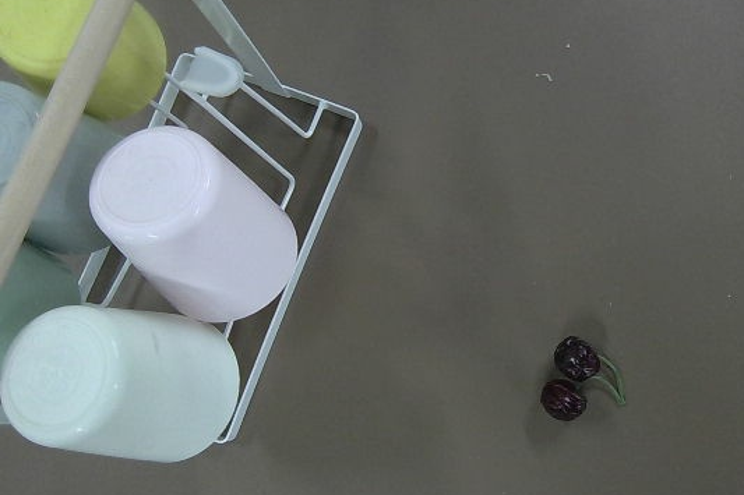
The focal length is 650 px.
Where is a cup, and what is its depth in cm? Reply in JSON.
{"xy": [200, 230], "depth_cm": 27.0}
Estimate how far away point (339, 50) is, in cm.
44.2
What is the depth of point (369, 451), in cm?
40.3
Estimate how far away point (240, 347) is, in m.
0.415
